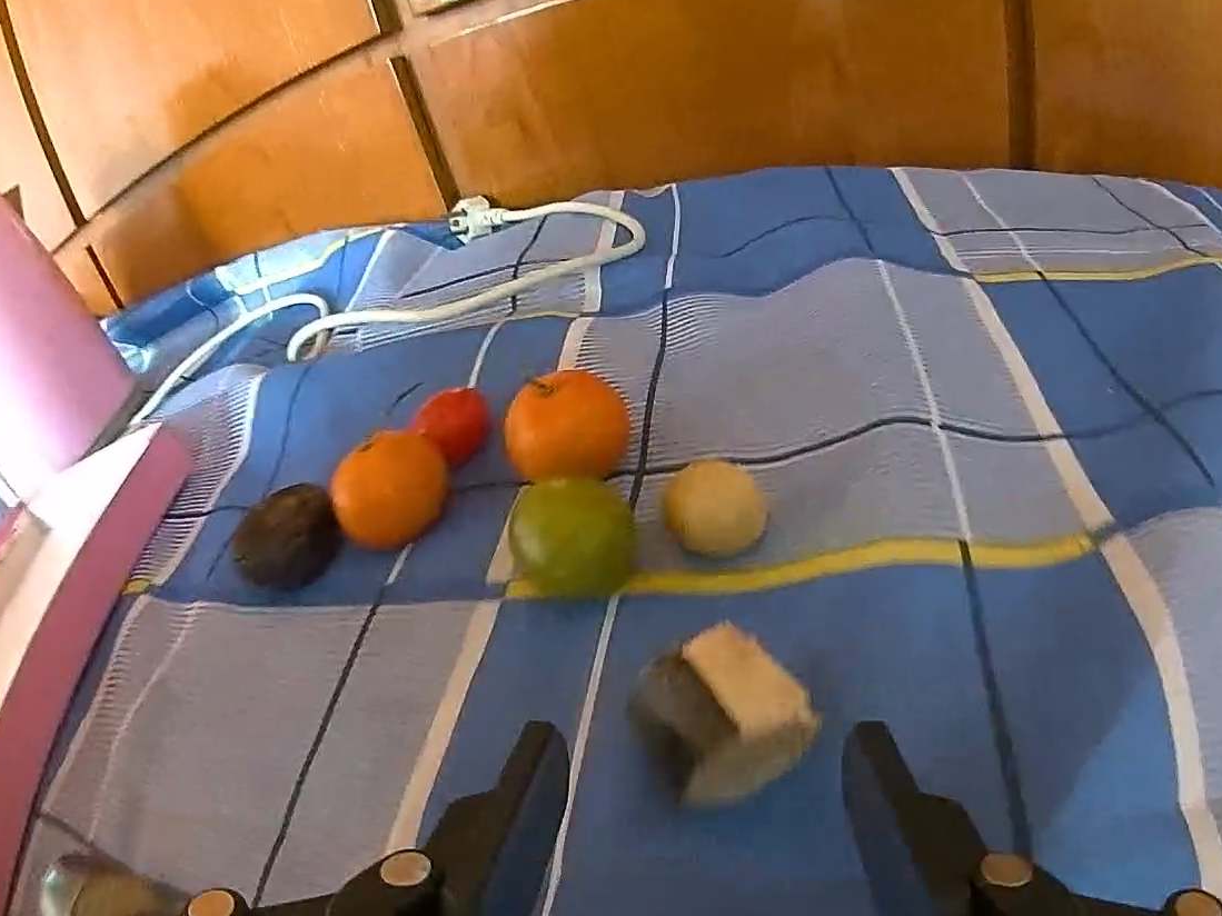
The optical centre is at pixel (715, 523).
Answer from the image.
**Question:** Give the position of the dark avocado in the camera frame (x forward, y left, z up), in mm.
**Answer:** (197, 138, 6)

